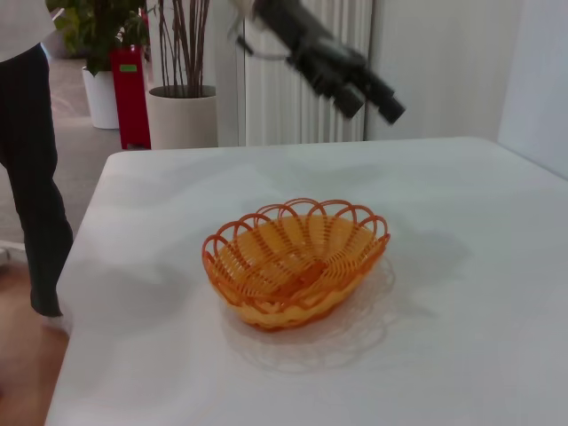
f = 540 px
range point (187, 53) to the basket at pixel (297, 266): 169.2 centimetres.
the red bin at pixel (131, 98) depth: 254.7 centimetres.
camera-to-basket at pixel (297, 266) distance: 46.2 centimetres.
